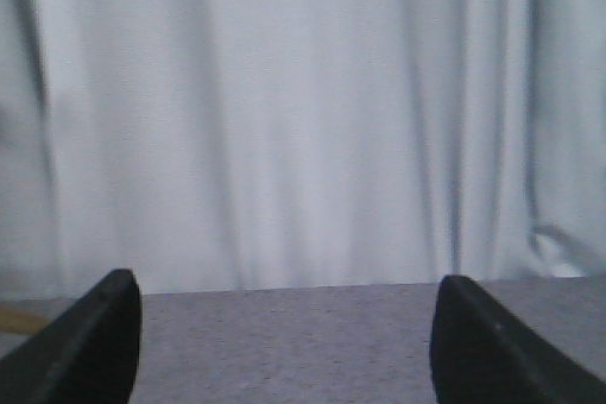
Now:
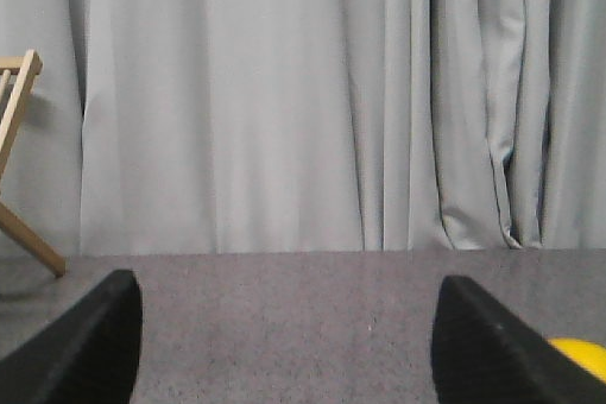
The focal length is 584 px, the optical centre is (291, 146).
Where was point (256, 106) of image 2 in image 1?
[289, 100]
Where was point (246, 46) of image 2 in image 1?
[276, 20]
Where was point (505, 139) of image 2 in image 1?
out of view
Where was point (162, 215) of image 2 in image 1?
[166, 245]
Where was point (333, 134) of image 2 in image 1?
[394, 139]
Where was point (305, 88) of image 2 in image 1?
[360, 79]
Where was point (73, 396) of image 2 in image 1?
on the gripper
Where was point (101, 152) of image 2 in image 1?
[81, 169]
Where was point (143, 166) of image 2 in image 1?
[138, 185]
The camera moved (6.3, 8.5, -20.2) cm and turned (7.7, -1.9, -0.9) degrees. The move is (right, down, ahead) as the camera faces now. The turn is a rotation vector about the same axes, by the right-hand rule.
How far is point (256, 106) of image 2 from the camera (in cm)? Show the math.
In image 1: (289, 100)
Lens distortion: small
With the camera's turn undone = (289, 100) rotated by (-7.7, 1.9, 0.9) degrees = (308, 179)
Disparity in y = 179 − 106 = 73 px
Pixels from centre = 179 − 146 = 33 px
Depth = (focal length × move down − pixels from centre × move ahead) / disparity = (584 × 8.5 − 33 × (-20.2)) / 73 = (4964 − (-666.6)) / 73 = 5630.6 / 73 = 77.1 cm
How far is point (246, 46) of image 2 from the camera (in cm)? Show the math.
In image 1: (276, 20)
Lens distortion: small
With the camera's turn undone = (276, 20) rotated by (-7.7, 1.9, 0.9) degrees = (297, 100)
Disparity in y = 100 − 46 = 54 px
Pixels from centre = 100 − 146 = -46 px
Depth = (focal length × move down − pixels from centre × move ahead) / disparity = (584 × 8.5 − (-46) × (-20.2)) / 54 = (4964 − 929.2) / 54 = 4034.8 / 54 = 74.7 cm
